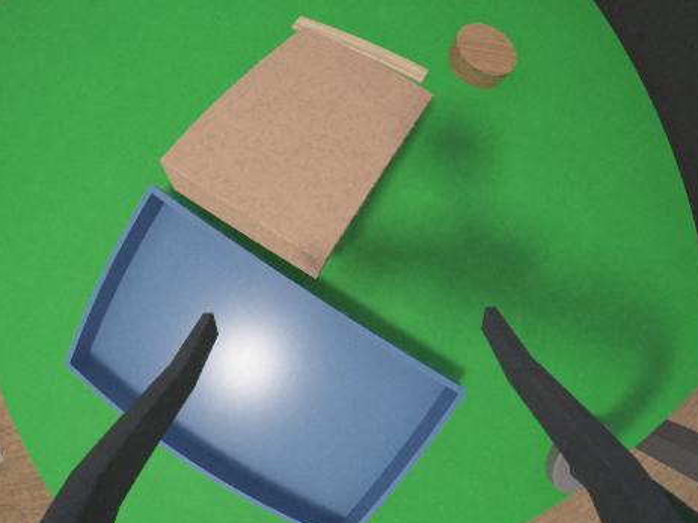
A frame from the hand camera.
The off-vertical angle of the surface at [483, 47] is 90°.
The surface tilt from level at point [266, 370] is 0°.
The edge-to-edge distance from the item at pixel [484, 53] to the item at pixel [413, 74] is 2.7 cm.
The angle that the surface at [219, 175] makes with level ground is 17°.
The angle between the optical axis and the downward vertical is 3°.
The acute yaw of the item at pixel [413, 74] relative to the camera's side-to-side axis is 27°.
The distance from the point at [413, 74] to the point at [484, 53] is 7.3 cm.
